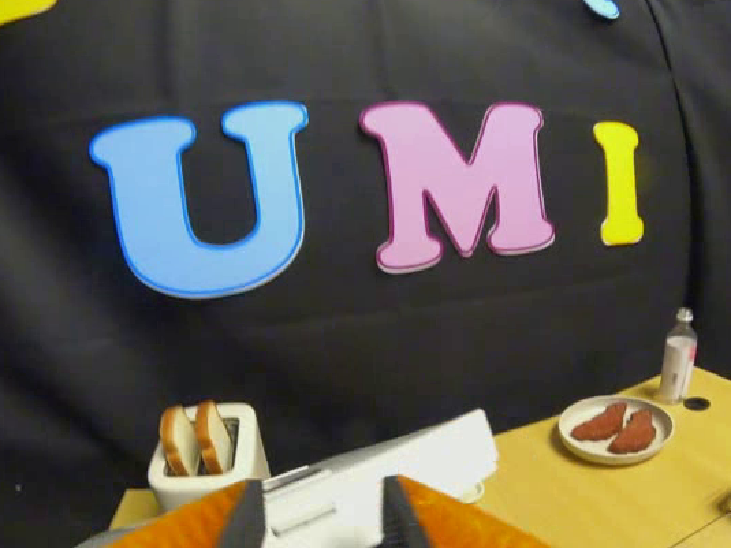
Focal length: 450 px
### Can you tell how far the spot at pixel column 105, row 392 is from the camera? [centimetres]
57.8

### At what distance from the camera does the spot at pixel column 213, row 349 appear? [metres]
0.634

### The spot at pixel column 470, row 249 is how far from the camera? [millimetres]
738

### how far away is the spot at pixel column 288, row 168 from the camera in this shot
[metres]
0.632

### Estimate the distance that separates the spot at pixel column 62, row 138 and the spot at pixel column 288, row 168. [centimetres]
36.0

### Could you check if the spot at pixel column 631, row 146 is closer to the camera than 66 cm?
No

